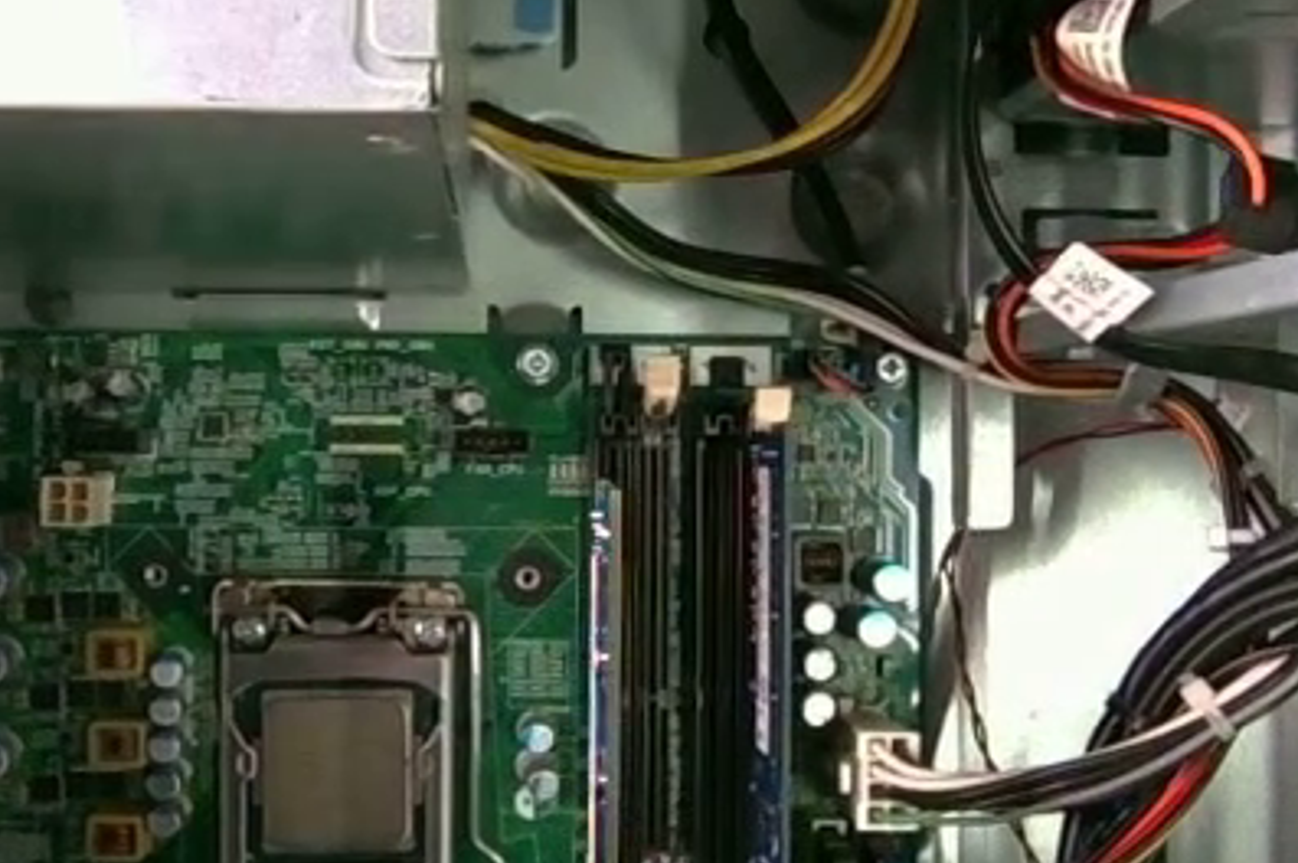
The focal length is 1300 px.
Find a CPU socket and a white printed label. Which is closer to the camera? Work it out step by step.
CPU socket: pixel (344, 675), depth ≈ 25.6 cm
White printed label: pixel (1093, 295), depth ≈ 19.6 cm
Comparison: 19.6 < 25.6
Closer to the camera: white printed label
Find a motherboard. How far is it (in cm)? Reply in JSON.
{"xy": [197, 681], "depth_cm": 26.0}
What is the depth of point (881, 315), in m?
0.259
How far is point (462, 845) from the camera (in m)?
0.261
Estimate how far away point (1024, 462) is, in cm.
28.1
